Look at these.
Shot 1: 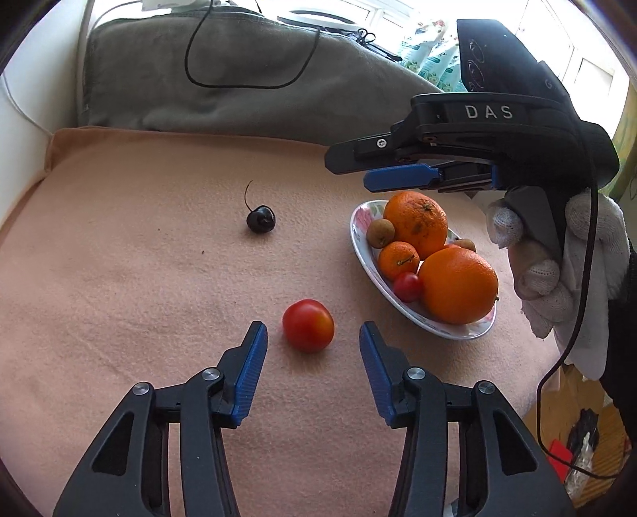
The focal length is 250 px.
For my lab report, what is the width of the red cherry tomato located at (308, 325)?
~32 mm
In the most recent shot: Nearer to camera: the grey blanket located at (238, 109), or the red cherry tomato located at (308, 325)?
The red cherry tomato
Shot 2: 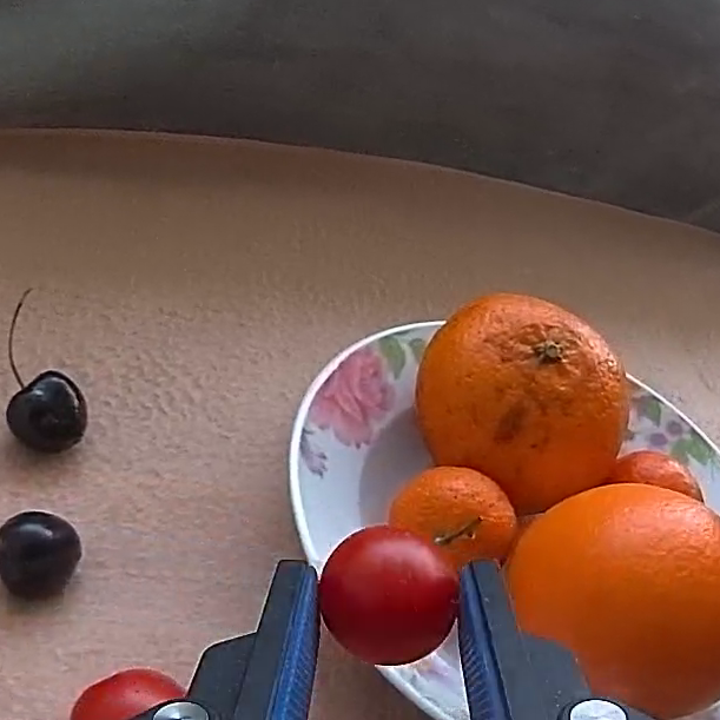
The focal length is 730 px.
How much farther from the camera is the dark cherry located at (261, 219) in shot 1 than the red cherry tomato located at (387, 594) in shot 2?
88 mm
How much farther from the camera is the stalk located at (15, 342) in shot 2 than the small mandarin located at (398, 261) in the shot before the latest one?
33 mm
